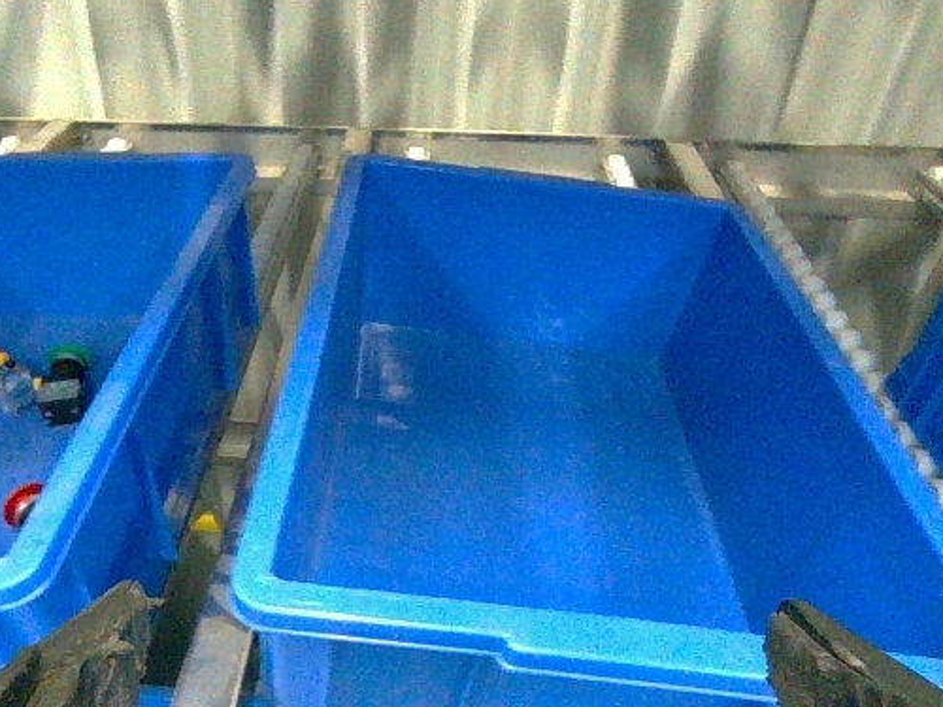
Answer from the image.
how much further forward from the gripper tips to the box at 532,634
That'd be 0.145 meters.
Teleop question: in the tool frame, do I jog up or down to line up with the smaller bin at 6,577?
It's down.
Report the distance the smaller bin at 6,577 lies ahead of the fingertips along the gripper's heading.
That'd be 0.162 meters.
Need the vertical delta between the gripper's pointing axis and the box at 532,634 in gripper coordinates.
That's 0.146 meters down, gripper frame.
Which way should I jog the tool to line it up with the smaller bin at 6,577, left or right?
Should be left.
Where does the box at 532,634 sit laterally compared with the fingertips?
Approximately 0.052 meters to the right.
